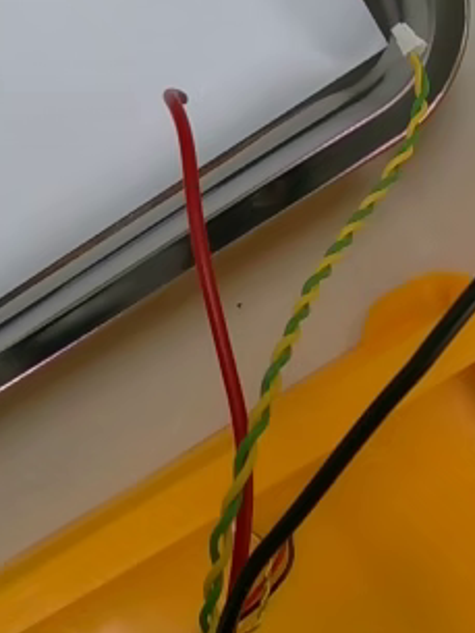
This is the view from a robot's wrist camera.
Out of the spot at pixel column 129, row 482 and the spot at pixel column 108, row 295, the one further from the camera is the spot at pixel column 129, row 482.
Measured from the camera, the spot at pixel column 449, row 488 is 304 mm away.
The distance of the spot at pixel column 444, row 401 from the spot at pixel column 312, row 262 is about 70 mm.
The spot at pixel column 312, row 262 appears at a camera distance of 284 mm.
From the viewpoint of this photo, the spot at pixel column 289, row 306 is 289 mm away.
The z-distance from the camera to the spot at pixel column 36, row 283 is 283 mm.
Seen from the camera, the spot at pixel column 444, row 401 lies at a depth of 294 mm.
